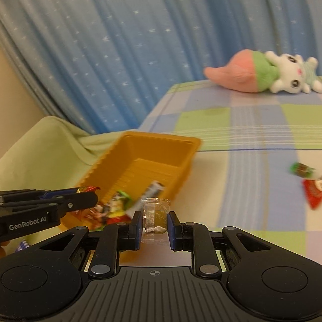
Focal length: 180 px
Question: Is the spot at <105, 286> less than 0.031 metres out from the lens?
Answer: no

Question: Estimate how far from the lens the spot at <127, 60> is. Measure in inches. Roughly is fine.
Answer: The spot at <127, 60> sits about 31 inches away.

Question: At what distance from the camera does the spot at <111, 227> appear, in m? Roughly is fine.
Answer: Depth: 0.09 metres.

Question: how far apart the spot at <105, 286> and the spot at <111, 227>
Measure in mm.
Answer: It comes to 44 millimetres.

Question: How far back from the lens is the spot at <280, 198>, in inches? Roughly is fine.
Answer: 10 inches, roughly.

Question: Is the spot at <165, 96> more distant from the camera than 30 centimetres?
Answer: yes

